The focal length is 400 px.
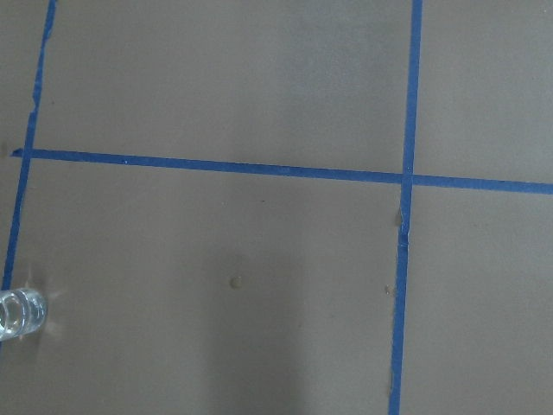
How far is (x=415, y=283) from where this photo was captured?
383 mm

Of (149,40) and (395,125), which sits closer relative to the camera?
(395,125)

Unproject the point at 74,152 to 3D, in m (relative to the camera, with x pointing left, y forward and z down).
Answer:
(0.218, 0.429, -0.057)

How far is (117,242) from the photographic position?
0.414 m

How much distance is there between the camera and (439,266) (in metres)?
0.383

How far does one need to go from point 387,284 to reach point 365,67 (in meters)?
0.220

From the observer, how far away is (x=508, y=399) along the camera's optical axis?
14.38 inches

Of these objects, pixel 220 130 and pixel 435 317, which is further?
pixel 220 130

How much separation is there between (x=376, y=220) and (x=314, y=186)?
6.9 centimetres

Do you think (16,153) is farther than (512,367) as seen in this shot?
Yes

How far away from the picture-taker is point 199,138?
418mm

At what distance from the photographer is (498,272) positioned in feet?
1.238

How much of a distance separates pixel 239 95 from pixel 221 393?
0.300 m

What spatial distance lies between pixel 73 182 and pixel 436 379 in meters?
0.415

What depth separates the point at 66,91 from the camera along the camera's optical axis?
1.435 ft

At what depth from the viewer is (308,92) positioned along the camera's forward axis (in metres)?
0.412

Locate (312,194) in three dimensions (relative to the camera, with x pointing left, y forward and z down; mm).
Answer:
(-35, 401, -11)

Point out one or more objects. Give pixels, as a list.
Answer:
- glass (18, 313)
